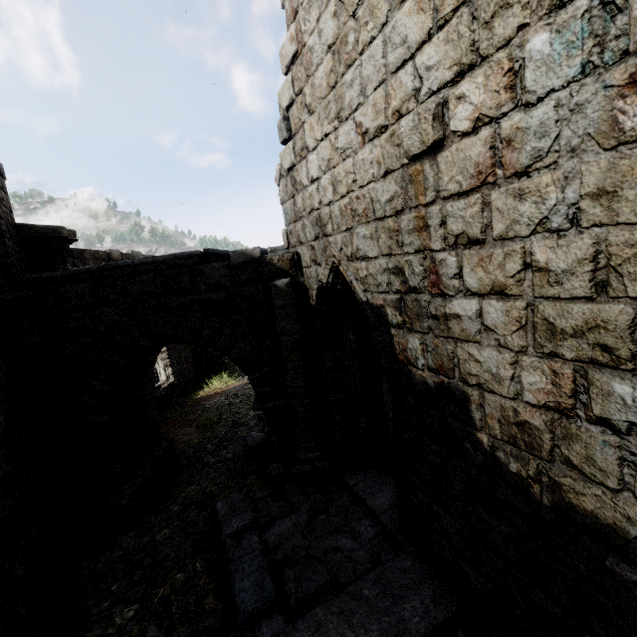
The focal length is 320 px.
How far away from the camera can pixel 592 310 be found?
1923mm

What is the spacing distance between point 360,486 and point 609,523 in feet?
13.3

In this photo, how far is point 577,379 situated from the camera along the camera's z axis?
2076 millimetres

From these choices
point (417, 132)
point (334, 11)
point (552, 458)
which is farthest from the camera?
point (334, 11)

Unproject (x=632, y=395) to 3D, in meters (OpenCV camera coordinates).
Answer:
(1.81, 0.44, 1.83)

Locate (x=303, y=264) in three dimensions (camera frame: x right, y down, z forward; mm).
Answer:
(-283, -997, 5852)

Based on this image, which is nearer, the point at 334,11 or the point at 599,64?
the point at 599,64

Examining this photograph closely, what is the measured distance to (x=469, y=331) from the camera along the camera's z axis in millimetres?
2781

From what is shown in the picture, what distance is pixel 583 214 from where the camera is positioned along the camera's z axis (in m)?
1.87

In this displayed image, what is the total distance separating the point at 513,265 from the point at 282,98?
15.1 feet

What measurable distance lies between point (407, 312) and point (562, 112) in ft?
6.63

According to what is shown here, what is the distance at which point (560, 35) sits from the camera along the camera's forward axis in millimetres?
1792

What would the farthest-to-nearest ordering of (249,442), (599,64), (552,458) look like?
(249,442)
(552,458)
(599,64)

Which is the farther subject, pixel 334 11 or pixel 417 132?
pixel 334 11

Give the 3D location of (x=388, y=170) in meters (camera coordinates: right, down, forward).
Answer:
(0.72, -1.52, 3.29)

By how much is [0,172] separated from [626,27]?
8703mm

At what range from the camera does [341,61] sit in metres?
3.61

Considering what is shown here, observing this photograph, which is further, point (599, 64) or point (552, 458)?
point (552, 458)

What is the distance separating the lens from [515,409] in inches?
99.7

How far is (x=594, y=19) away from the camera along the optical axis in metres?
1.65

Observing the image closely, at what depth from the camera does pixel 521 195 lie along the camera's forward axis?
2.16 metres

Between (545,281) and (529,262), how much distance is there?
0.56ft

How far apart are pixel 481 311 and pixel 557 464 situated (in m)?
1.23
